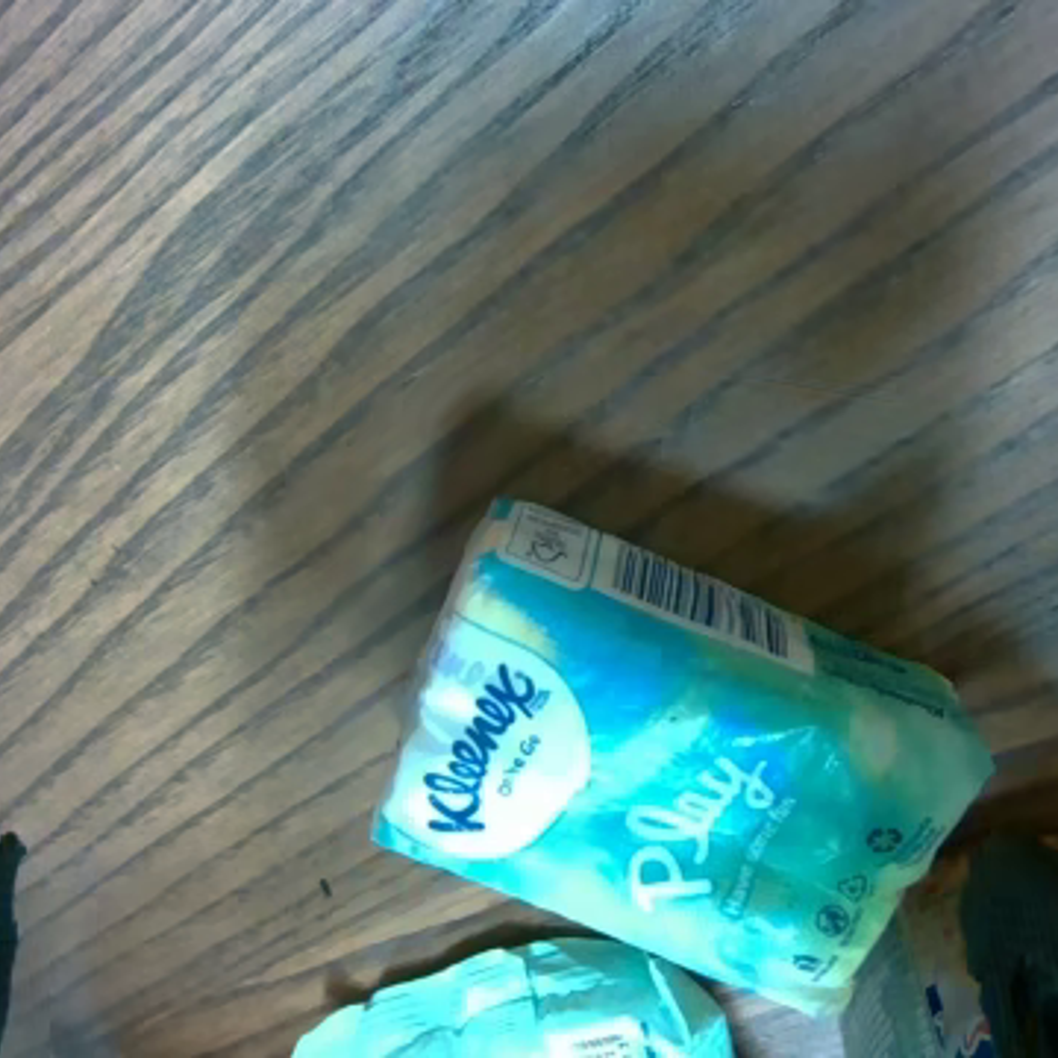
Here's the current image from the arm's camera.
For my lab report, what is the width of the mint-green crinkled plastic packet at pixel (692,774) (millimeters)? 74mm
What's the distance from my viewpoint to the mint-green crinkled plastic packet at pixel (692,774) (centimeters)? 12.8cm
